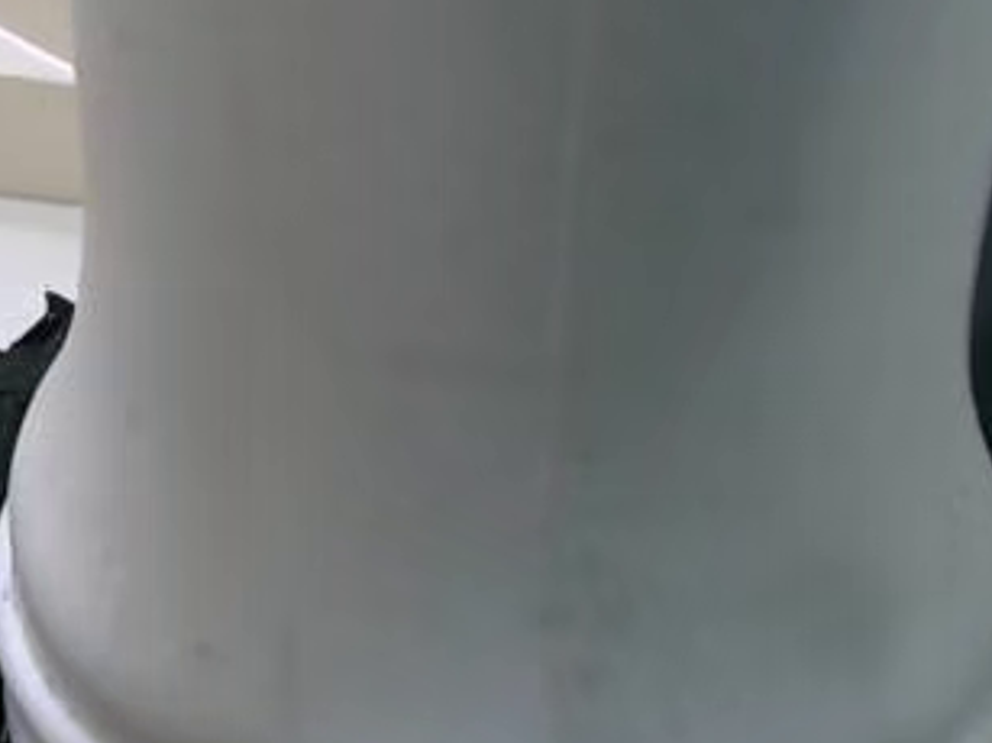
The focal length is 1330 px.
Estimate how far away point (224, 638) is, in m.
0.06
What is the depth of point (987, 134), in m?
0.06
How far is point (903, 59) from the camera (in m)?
0.06
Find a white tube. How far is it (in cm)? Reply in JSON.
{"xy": [515, 599], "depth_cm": 5.5}
